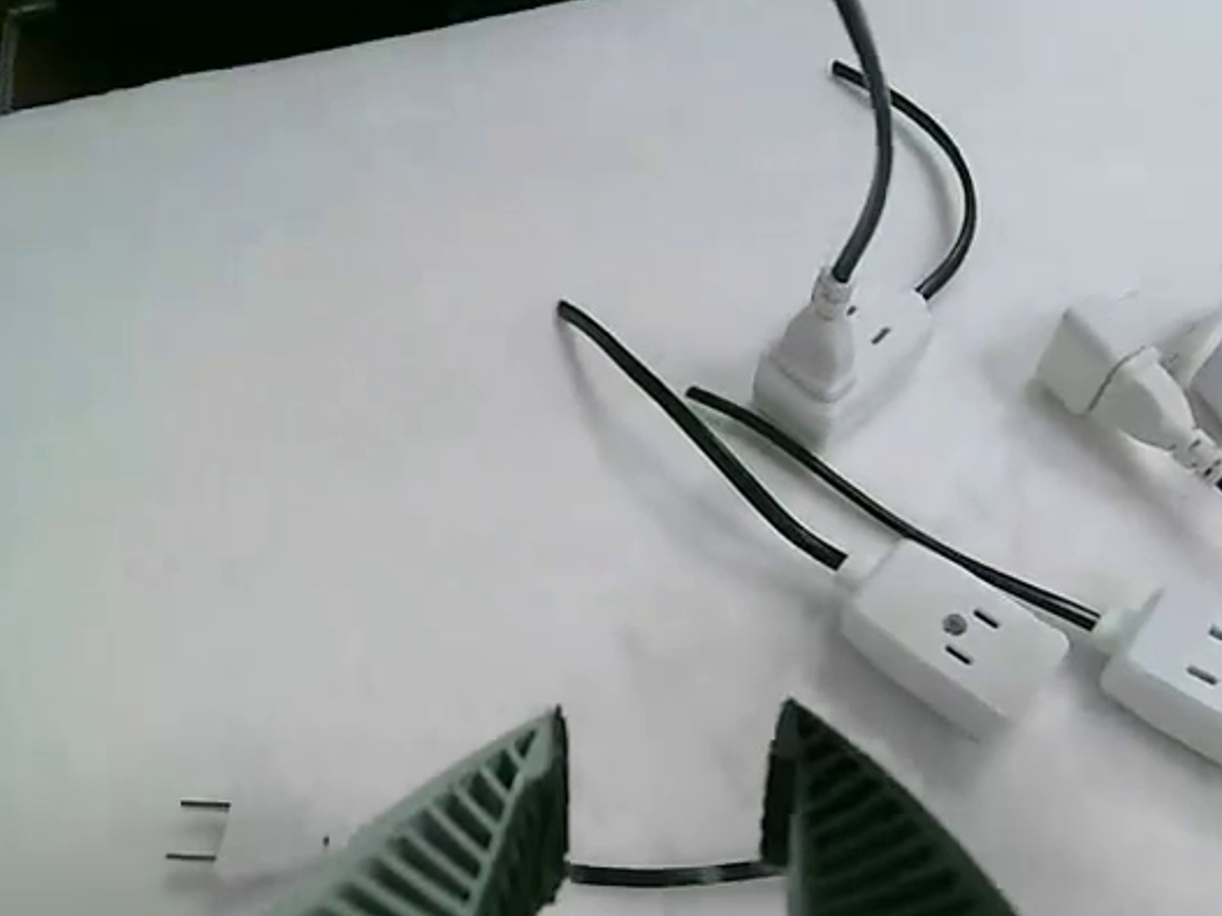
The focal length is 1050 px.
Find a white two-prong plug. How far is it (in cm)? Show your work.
Position in the image: (824, 374)
Opposite edges: (788, 431), (884, 295)
Size in the image = sqrt((884 - 788)^2 + (431 - 295)^2) = 166 px
Actual size ≈ 4.5 cm
Distance = focal length * actual size / size in the image = 1050 * 4.5 / 166 = 28.5 cm
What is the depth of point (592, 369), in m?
0.280
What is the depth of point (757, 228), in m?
0.294
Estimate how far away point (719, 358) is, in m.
0.282
